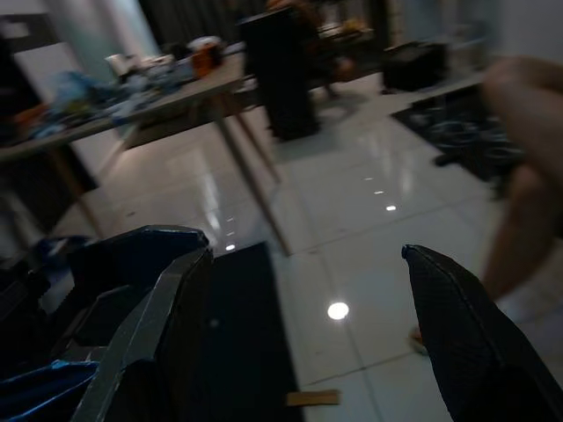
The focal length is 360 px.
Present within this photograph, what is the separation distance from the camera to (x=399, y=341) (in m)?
0.980

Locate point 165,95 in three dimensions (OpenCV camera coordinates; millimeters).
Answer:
(-373, -353, 1174)

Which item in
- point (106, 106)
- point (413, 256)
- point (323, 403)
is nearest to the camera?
point (413, 256)

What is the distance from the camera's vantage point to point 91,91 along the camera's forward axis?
1.272 meters

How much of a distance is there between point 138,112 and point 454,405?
1173 mm

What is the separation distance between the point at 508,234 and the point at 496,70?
330 millimetres

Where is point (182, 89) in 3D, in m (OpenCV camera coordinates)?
(-0.326, -0.381, 1.199)

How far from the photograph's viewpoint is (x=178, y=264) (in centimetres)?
9.3

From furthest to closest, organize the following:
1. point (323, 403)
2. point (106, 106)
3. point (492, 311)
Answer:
point (106, 106)
point (323, 403)
point (492, 311)

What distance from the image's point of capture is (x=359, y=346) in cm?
100.1

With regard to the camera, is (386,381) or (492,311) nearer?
(492,311)

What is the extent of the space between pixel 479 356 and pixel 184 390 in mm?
65

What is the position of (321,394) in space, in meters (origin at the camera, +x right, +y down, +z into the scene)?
(0.105, 0.490, 0.927)

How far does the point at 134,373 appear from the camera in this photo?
0.210 ft

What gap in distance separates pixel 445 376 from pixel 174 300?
0.207 feet

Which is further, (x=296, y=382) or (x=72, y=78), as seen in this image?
(x=72, y=78)

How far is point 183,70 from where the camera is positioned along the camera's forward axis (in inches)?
50.80

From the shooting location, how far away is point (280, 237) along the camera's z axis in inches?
53.78

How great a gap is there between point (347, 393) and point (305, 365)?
0.138m

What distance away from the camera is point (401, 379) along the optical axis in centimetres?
90.1

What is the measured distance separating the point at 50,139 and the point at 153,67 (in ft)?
1.379

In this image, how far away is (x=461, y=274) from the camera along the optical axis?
0.087m

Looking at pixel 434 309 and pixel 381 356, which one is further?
pixel 381 356
